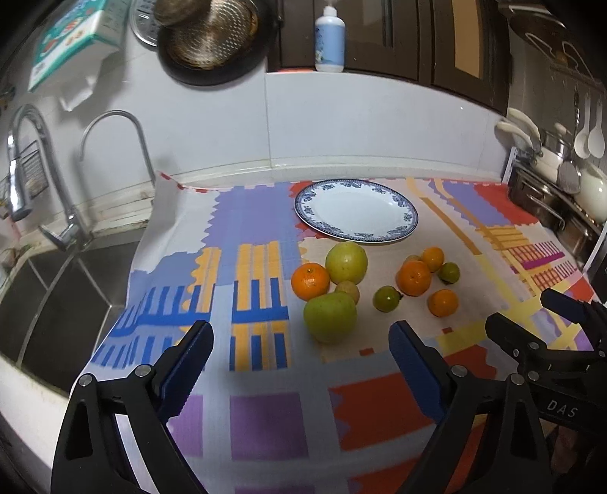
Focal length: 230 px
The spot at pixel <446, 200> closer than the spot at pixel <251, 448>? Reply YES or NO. NO.
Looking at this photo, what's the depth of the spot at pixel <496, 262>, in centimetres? Its depth is about 29.0 cm.
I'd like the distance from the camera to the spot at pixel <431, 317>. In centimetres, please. Looks like 22.9 cm.
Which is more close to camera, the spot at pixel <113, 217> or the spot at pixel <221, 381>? The spot at pixel <221, 381>, it seems.
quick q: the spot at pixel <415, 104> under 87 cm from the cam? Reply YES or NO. YES.
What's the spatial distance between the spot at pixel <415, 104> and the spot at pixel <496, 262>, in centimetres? roughly 37.1 cm
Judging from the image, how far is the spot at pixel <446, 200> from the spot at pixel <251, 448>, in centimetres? 55.9 cm
